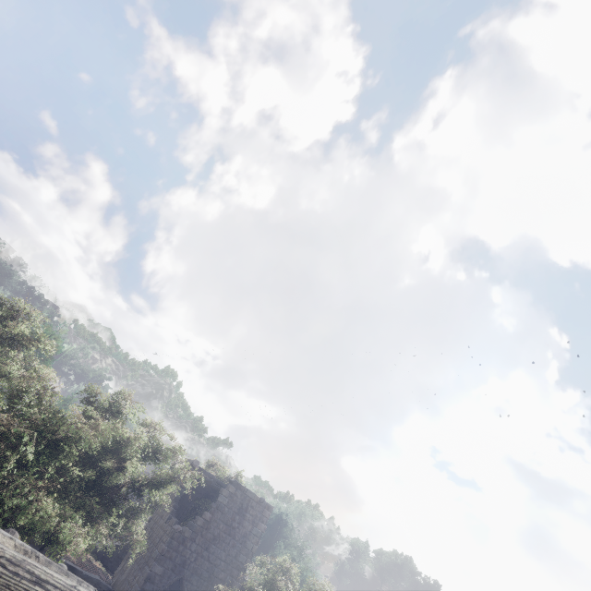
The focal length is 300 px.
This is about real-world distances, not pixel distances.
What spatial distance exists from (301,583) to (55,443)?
31.8 metres

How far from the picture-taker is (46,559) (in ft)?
12.3

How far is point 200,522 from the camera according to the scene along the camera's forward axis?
64.1 feet

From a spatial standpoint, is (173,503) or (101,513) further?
(173,503)

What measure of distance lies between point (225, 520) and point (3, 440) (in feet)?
57.6

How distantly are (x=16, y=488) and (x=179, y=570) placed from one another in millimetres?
15801

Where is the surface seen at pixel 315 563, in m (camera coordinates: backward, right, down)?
(-78.69, 5.29, 71.43)

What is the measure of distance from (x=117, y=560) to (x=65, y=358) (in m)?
64.8

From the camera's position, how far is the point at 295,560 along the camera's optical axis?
31.3 meters

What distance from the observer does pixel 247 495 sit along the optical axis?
71.6 feet

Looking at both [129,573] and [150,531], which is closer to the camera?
[129,573]

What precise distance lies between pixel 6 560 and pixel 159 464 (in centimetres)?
1263

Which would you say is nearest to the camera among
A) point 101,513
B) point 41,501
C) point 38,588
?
point 38,588

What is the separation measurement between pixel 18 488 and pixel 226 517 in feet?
55.4

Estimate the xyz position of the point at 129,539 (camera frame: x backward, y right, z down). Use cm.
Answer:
(-1335, -749, 1104)

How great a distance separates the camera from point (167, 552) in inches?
711

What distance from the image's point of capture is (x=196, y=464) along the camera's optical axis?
24.3 m

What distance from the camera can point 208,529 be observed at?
19688 mm

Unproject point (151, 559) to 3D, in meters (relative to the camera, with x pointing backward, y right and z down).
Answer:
(-18.23, -8.86, 16.27)

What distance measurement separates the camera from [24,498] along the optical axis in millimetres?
7566

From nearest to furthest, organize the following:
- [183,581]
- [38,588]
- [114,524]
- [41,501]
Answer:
[38,588] < [41,501] < [114,524] < [183,581]

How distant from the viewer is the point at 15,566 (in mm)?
3225

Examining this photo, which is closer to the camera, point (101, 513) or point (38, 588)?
point (38, 588)
